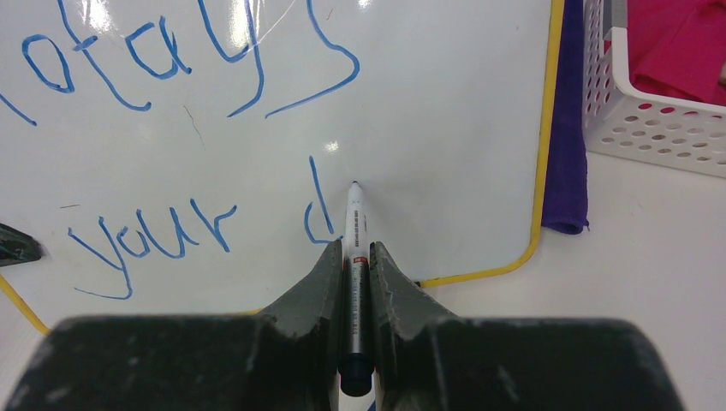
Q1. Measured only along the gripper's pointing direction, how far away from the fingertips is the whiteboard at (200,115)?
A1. 0.08 m

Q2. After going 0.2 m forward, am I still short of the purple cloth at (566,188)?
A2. No

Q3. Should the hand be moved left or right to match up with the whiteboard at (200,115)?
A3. Left

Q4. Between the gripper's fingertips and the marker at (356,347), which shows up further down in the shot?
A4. The marker at (356,347)

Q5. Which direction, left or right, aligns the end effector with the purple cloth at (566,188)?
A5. Right

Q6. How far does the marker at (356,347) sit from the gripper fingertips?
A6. 0.06 m

